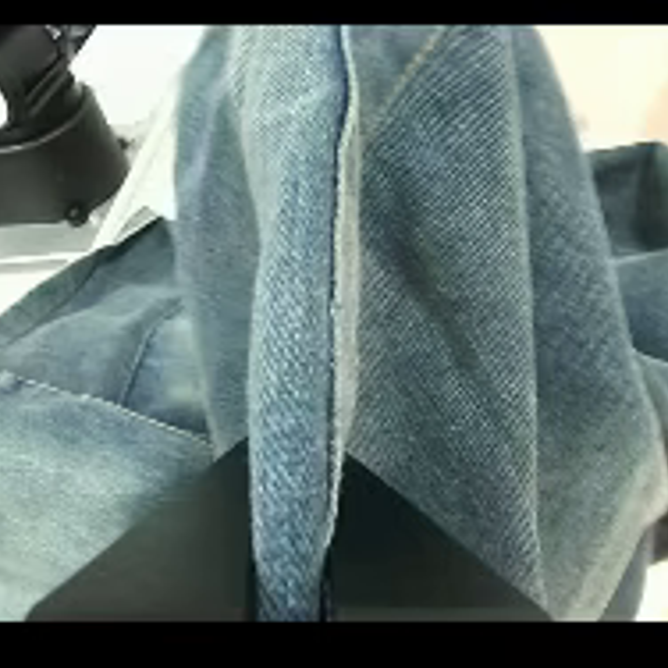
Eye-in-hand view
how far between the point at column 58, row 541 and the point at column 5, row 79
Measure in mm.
334 mm
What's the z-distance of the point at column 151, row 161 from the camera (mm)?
631 mm
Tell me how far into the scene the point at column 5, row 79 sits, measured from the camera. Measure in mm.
537 mm
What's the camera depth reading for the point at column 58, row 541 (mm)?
354 mm
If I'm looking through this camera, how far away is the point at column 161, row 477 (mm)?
358 mm
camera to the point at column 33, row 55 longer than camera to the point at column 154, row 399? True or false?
True
